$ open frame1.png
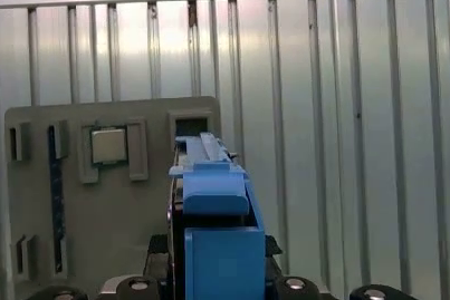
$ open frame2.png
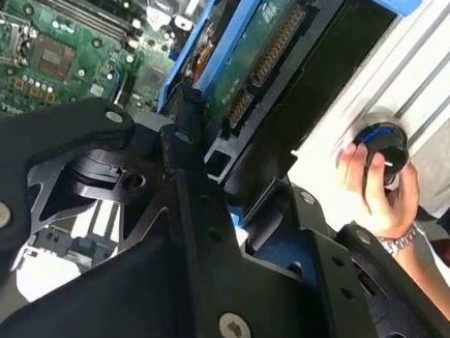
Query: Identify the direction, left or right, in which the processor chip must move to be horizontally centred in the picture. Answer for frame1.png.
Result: Right
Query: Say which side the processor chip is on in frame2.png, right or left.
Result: Left
